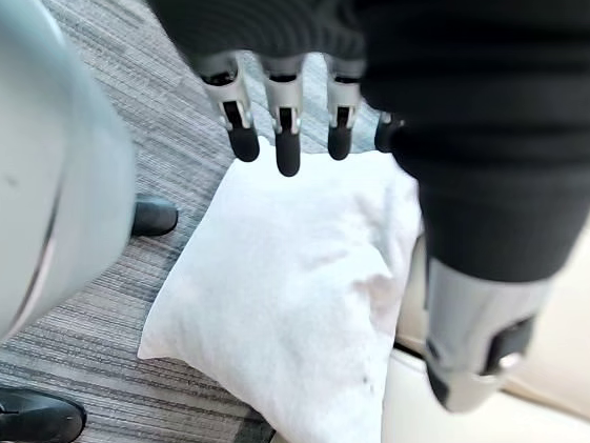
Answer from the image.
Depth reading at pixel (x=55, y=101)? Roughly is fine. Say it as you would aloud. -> one hundred fifty-six millimetres
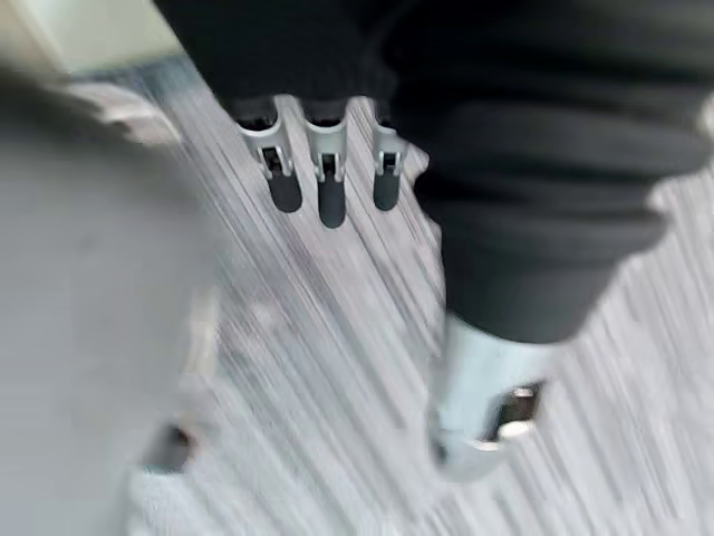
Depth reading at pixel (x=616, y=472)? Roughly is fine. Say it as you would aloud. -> eight hundred fifty-nine millimetres
